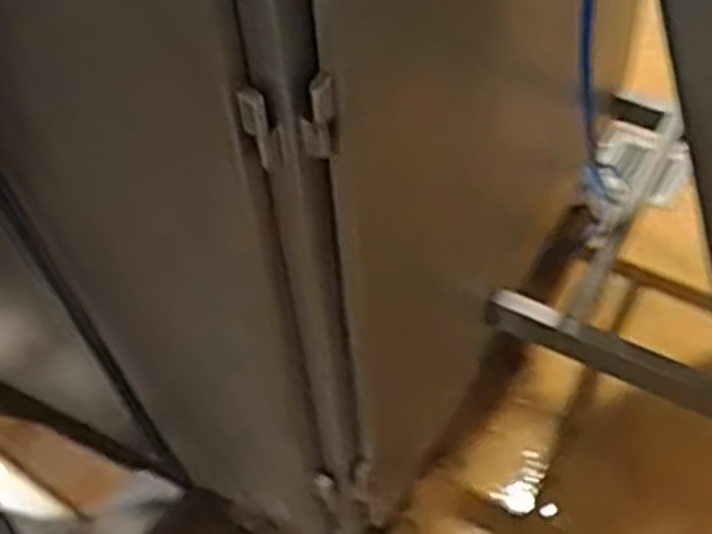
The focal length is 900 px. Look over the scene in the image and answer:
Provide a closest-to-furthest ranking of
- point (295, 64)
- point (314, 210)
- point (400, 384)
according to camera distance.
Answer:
point (295, 64)
point (314, 210)
point (400, 384)

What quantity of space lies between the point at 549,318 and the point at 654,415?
0.413 metres

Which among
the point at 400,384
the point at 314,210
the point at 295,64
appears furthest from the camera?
the point at 400,384

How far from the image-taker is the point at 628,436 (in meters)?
1.553

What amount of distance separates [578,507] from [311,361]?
76.8 cm

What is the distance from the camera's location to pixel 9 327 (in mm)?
1603

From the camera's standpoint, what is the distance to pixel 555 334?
1.295 meters

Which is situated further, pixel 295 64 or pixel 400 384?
pixel 400 384

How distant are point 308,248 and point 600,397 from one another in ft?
3.108

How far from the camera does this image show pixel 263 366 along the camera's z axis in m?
1.522

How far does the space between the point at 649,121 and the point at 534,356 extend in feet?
1.536

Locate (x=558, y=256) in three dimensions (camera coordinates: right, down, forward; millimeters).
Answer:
(394, -19, 1741)

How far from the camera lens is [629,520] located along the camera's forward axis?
4.829 ft

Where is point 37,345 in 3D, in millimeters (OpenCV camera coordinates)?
(-511, 119, 1658)

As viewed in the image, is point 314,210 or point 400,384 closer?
point 314,210

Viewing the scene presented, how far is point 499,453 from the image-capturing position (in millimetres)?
1550

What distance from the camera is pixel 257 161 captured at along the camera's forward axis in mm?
714

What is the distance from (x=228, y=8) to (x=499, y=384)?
108.6cm

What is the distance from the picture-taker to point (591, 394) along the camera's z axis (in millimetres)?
1588

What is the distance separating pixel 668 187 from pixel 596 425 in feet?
1.471

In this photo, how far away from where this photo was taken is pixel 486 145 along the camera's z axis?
967 mm

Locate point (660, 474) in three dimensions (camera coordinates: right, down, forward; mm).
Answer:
(513, 352, 1518)
